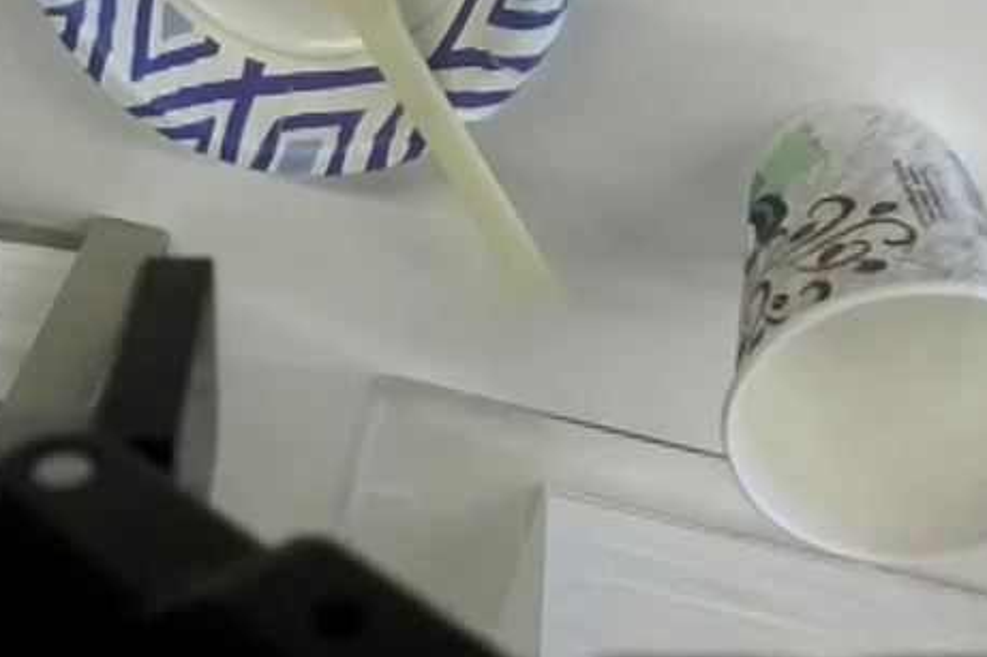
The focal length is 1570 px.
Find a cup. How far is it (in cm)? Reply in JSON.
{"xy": [893, 463], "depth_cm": 41.3}
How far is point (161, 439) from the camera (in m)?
0.12
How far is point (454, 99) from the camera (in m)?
0.44
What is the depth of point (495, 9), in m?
0.43
